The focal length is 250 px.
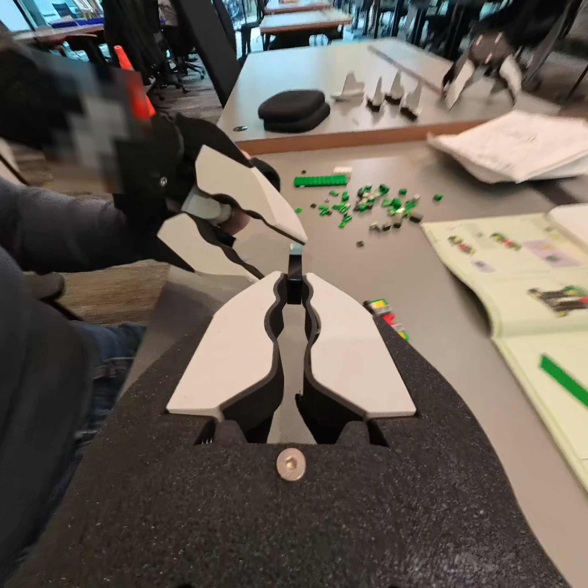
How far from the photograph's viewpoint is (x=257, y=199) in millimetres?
150

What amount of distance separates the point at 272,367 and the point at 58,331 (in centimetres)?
26.9

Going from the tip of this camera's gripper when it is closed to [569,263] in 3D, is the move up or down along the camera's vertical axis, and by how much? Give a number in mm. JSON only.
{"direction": "up", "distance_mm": 27}

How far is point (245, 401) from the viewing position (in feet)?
0.215

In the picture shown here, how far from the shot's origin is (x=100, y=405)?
243mm

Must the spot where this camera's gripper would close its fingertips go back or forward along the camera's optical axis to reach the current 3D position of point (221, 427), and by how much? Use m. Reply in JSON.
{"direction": "back", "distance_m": 0.085}

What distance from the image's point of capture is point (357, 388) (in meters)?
0.068

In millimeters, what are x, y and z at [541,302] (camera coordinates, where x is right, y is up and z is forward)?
(250, -8, 249)

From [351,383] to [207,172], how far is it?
15.6 centimetres

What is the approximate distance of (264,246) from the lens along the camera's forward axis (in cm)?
35.8

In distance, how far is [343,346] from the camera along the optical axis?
3.24 inches

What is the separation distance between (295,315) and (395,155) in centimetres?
43.8

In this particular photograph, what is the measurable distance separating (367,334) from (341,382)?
0.078 ft

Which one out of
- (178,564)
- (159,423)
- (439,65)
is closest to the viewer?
(178,564)

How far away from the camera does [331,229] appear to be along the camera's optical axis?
37.2 centimetres

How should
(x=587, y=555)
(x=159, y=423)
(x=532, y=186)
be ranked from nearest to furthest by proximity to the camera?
(x=159, y=423)
(x=587, y=555)
(x=532, y=186)

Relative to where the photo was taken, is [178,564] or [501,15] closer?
[178,564]

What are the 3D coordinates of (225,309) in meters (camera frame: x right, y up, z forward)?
(-0.027, -0.006, 0.098)

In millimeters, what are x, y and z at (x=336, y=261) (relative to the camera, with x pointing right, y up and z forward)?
(57, 44, 330)

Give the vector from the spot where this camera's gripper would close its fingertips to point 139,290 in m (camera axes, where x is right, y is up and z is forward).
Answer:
(-0.772, 0.006, 1.091)

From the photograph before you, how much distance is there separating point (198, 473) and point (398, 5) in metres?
5.329

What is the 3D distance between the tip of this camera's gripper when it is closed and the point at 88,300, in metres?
1.463

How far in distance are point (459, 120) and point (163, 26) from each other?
5.177 metres

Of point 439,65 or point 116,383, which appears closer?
point 116,383

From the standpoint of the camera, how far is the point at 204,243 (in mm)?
163

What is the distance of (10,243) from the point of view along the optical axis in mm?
273

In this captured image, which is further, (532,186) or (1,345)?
(532,186)
